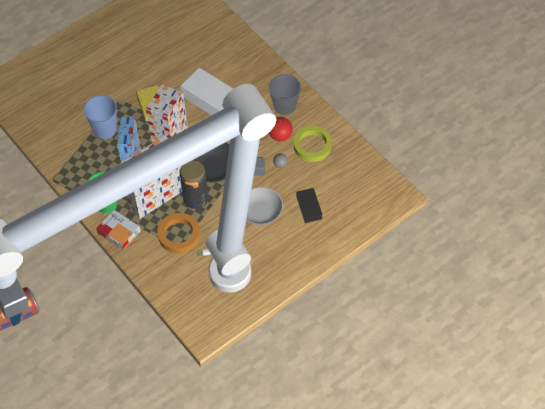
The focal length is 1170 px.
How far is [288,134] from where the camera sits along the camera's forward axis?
126.65 inches

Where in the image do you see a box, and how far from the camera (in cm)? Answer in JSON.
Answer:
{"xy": [166, 113], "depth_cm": 310.6}

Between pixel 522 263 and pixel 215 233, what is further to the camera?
pixel 522 263

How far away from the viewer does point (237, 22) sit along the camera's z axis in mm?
3486

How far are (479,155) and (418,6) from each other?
0.73 metres

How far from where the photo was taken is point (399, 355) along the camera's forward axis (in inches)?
150.50

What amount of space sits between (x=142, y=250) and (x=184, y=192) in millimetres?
186

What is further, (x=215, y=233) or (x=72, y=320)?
(x=72, y=320)

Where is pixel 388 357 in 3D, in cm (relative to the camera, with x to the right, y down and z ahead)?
(37.9, 49.8, 382.0)

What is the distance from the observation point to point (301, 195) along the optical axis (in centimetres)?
312.8

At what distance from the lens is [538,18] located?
4.58m

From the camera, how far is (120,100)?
3.34 meters

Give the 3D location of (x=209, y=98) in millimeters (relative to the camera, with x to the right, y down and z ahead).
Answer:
(-177, -296, 3275)

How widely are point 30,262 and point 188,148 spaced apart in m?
1.74

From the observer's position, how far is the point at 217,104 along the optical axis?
3263 millimetres

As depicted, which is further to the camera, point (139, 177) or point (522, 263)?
point (522, 263)

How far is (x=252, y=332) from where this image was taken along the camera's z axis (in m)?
3.87

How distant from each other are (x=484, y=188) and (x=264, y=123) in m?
1.85
